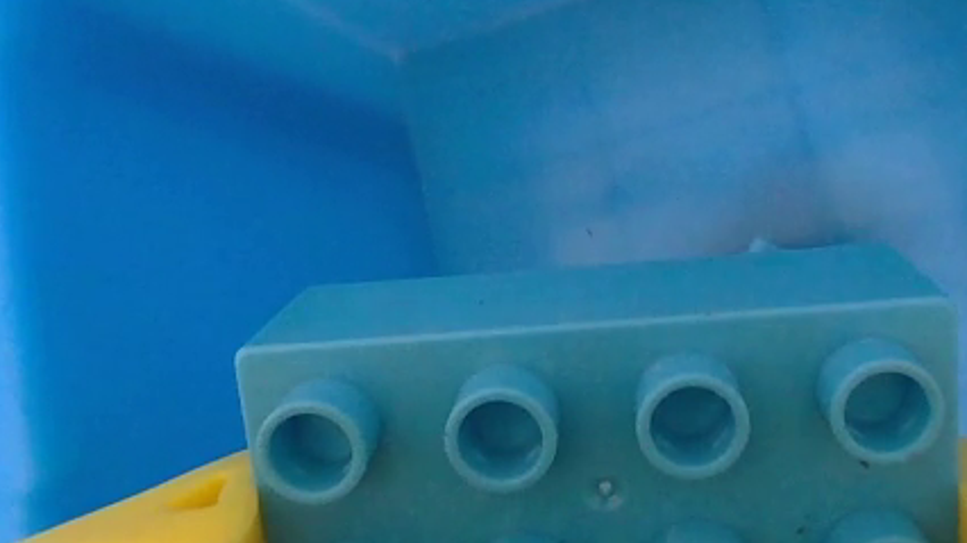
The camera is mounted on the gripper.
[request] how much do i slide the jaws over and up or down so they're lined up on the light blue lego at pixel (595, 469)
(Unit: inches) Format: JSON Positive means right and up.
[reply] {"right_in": -0.1, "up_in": 0.6}
